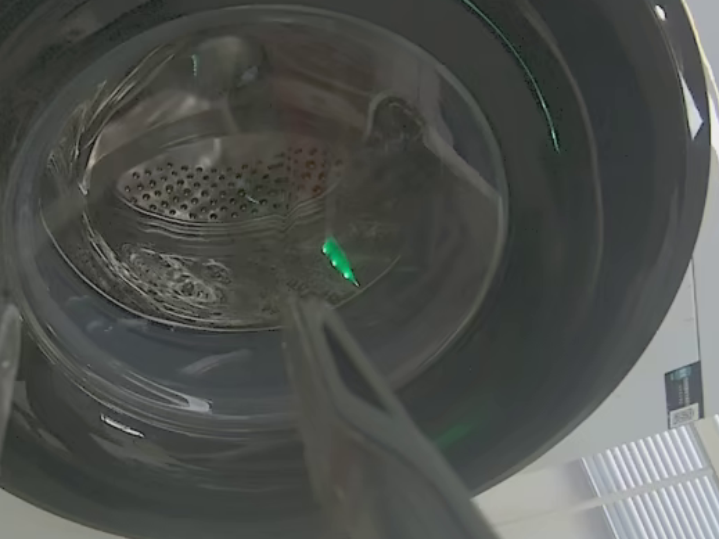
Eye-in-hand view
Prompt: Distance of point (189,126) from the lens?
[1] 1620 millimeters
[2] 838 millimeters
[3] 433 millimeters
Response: [3]

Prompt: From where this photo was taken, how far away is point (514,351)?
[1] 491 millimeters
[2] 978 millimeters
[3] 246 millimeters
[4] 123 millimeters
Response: [1]

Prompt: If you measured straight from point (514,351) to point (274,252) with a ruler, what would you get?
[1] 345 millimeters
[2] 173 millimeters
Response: [2]

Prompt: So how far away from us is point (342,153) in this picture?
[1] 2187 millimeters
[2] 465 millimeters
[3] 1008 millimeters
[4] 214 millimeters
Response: [2]

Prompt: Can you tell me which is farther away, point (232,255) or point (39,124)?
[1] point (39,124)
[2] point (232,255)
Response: [2]

